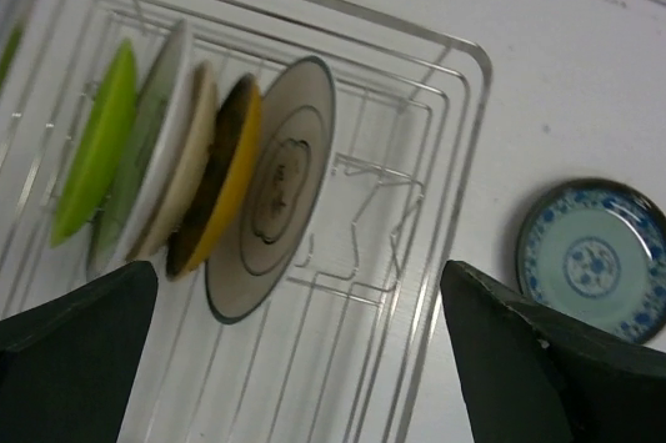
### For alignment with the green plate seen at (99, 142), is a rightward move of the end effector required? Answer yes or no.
No.

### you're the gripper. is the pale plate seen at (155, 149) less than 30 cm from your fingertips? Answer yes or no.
Yes.

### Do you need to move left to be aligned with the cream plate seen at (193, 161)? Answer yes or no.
Yes.

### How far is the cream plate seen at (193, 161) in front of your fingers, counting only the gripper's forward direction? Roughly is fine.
About 11 cm along the axis.

